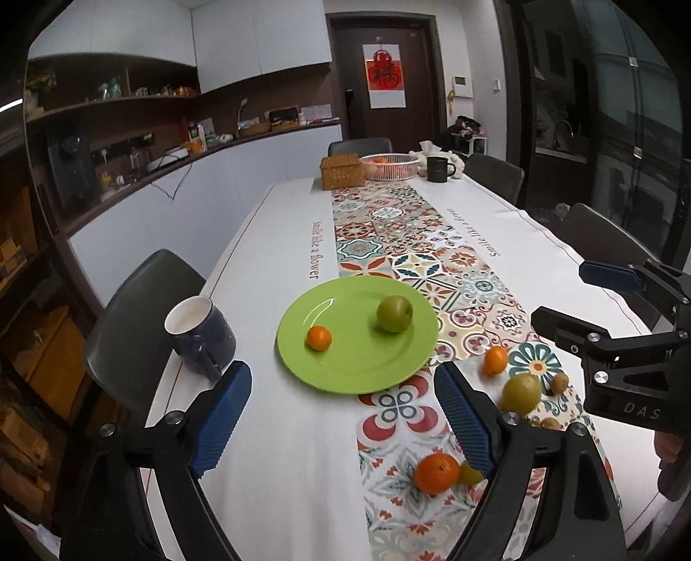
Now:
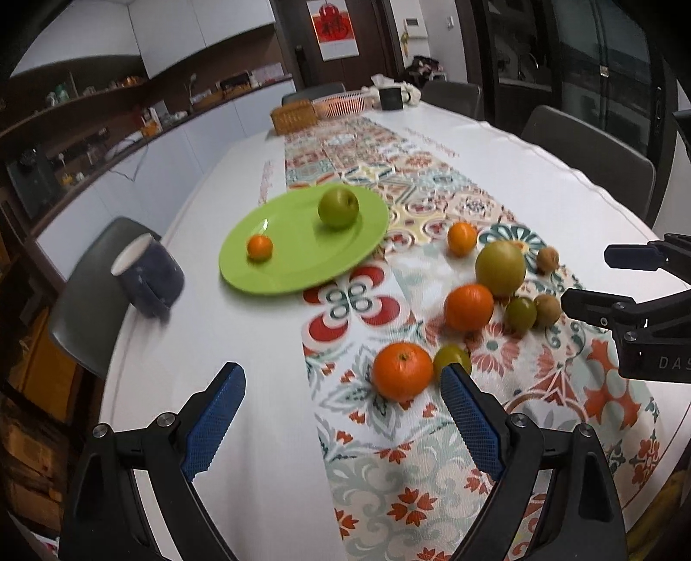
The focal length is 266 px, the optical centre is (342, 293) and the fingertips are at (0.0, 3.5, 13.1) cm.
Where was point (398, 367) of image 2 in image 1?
[437, 474]
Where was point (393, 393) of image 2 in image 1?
[429, 489]
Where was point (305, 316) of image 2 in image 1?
[360, 415]
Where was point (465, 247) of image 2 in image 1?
[497, 371]
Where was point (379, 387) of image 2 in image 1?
[420, 484]
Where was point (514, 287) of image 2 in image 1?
[529, 410]
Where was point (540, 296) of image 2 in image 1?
[546, 419]
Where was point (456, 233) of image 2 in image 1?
[492, 358]
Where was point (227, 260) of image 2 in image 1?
[286, 342]
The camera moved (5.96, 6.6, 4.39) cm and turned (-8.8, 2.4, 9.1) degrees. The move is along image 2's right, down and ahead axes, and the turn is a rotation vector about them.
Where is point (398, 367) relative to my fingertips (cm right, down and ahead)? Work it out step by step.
In image 1: (437, 474)
Lens distortion: too large to triangulate
Estimated depth ≈ 16.0 cm
Right of the camera ≈ 3.5 cm
Down from the camera ≈ 4.6 cm
From the fingertips = (right, down, depth) - fingertips = (3.5, 4.6, 16.0) - (0.0, 3.5, 13.1) = (3.5, 1.1, 2.9) cm
Between the fingers? no
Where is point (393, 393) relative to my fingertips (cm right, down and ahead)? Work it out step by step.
In image 1: (429, 489)
Lens distortion: too large to triangulate
Estimated depth ≈ 16.0 cm
Right of the camera ≈ 3.3 cm
Down from the camera ≈ 6.4 cm
From the fingertips = (right, down, depth) - fingertips = (3.3, 6.4, 16.0) - (0.0, 3.5, 13.1) = (3.3, 2.9, 2.9) cm
Between the fingers? no
